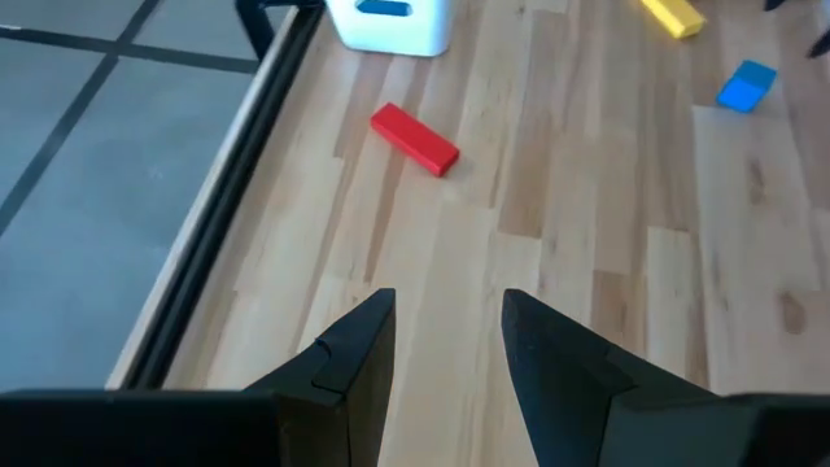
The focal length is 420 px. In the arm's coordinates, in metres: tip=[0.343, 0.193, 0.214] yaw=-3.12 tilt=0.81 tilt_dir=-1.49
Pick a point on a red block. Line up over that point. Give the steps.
Red block: at (407, 134)
Where the gripper would land: (455, 398)
Offset right in the picture ≈ -0.034 m
Offset up in the picture ≈ 0.234 m
Picture right, in the arm's axes = (cos(yaw), sin(yaw)) = (cos(-3.12), sin(-3.12)) = (-1.000, -0.022)
Picture up, in the arm's axes = (-sin(yaw), cos(yaw)) = (0.022, -1.000)
Move = offset right * picture right + offset up * picture up = -0.034 * (-1.000, -0.022) + 0.234 * (0.022, -1.000) = (0.039, -0.233) m
Target = tip + move = (0.343, 0.193) + (0.039, -0.233) = (0.382, -0.040) m
Length of the move = sqrt(0.039^2 + (-0.233)^2) = 0.236 m
Already lined up (within 0.02 m)? 0.236 >= 0.02, so no
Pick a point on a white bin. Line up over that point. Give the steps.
White bin: at (405, 27)
Where the gripper would land: (455, 398)
Offset right in the picture ≈ -0.034 m
Offset up in the picture ≈ 0.348 m
Picture right, in the arm's axes = (cos(yaw), sin(yaw)) = (cos(-3.12), sin(-3.12)) = (-1.000, -0.022)
Picture up, in the arm's axes = (-sin(yaw), cos(yaw)) = (0.022, -1.000)
Move = offset right * picture right + offset up * picture up = -0.034 * (-1.000, -0.022) + 0.348 * (0.022, -1.000) = (0.042, -0.347) m
Target = tip + move = (0.343, 0.193) + (0.042, -0.347) = (0.385, -0.154) m
Length of the move = sqrt(0.042^2 + (-0.347)^2) = 0.350 m
Already lined up (within 0.02 m)? 0.350 >= 0.02, so no
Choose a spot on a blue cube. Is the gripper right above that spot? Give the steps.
Blue cube: at (747, 86)
Where the gripper would land: (455, 398)
Offset right in the picture ≈ 0.284 m
Offset up in the picture ≈ 0.265 m
Picture right, in the arm's axes = (cos(yaw), sin(yaw)) = (cos(-3.12), sin(-3.12)) = (-1.000, -0.022)
Picture up, in the arm's axes = (-sin(yaw), cos(yaw)) = (0.022, -1.000)
Move = offset right * picture right + offset up * picture up = 0.284 * (-1.000, -0.022) + 0.265 * (0.022, -1.000) = (-0.278, -0.271) m
Target = tip + move = (0.343, 0.193) + (-0.278, -0.271) = (0.065, -0.078) m
Length of the move = sqrt((-0.278)^2 + (-0.271)^2) = 0.388 m
Lined up (within 0.02 m)? 0.388 >= 0.02, so no
